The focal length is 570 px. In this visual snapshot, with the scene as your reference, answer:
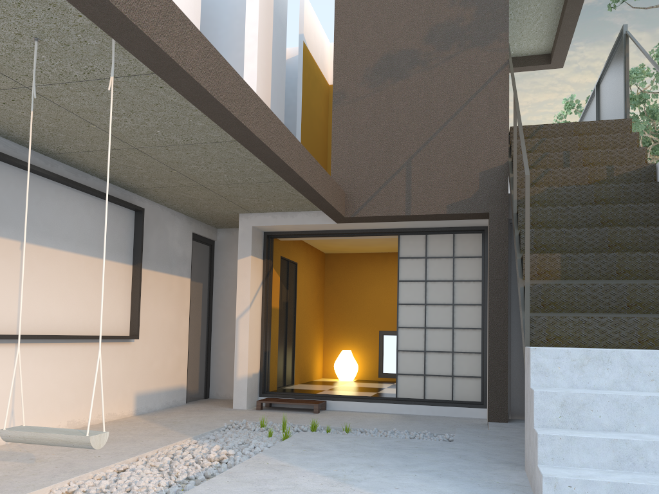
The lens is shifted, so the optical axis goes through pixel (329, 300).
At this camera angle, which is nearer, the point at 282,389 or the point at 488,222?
the point at 488,222

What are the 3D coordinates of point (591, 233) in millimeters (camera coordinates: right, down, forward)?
(1871, -479, 4064)

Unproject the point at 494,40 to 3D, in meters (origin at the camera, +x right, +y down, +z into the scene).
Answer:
(1.60, -2.53, 5.52)

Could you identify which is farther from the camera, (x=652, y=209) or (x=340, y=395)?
(x=340, y=395)

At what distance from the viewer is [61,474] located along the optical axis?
129 inches

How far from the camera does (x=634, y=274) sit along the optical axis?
3.75m

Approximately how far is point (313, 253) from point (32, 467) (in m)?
5.85

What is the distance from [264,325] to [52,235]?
8.97ft

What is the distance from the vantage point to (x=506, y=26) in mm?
5502

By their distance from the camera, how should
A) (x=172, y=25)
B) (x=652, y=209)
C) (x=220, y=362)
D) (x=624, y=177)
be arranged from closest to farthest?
(x=172, y=25) → (x=652, y=209) → (x=624, y=177) → (x=220, y=362)

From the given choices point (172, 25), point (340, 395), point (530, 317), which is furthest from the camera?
point (340, 395)

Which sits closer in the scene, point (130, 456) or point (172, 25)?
point (172, 25)

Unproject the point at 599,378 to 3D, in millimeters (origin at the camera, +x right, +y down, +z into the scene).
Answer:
(1422, 410, 2992)

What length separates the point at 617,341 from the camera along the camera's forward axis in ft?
10.8

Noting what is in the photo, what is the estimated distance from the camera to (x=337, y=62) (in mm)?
5913

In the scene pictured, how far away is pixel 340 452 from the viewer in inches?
148

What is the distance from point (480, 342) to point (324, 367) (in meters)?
3.68

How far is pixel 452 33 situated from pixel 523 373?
3.45 meters

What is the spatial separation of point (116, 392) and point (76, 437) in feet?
10.2

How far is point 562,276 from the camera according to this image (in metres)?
3.87

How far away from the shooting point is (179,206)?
6.10 metres

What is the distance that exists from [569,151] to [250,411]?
4045 mm

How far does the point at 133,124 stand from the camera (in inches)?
147
